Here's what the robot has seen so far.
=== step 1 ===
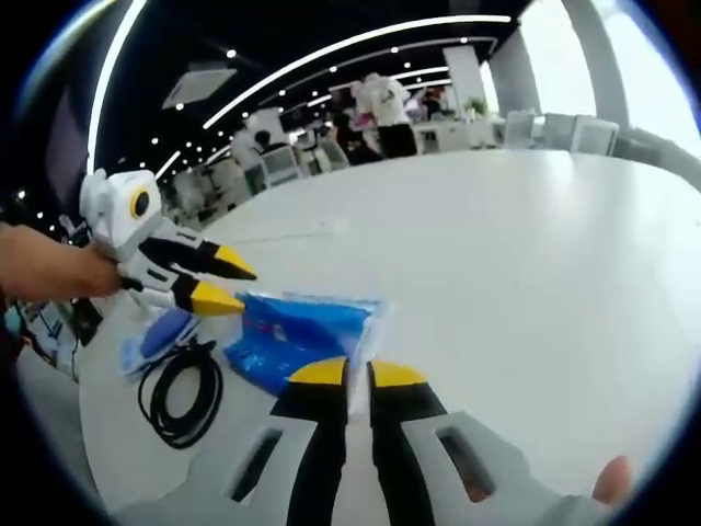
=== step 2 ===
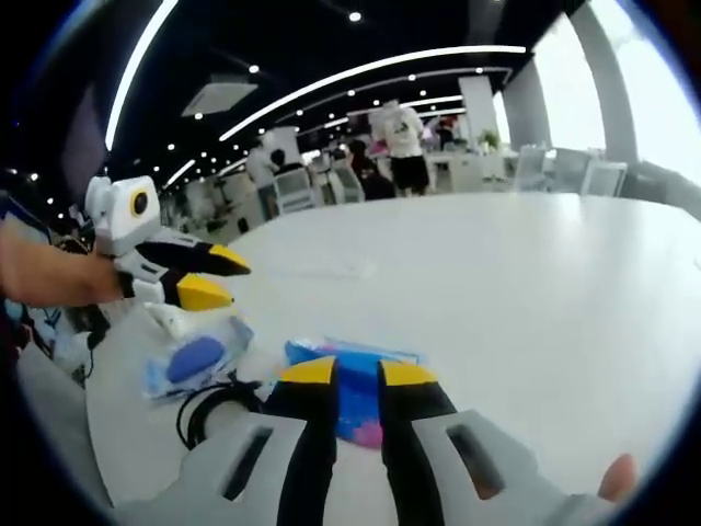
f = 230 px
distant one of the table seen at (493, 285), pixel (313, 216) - pixel (313, 216)
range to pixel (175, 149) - 3544 millimetres
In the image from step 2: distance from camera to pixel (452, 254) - 404 millimetres
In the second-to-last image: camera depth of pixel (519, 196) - 308 millimetres
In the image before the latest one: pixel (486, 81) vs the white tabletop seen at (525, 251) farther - pixel (486, 81)
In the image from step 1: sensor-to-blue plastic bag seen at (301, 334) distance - 160 millimetres
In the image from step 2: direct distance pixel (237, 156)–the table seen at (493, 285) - 5750 millimetres
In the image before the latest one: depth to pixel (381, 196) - 470 millimetres
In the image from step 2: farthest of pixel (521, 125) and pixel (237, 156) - pixel (237, 156)
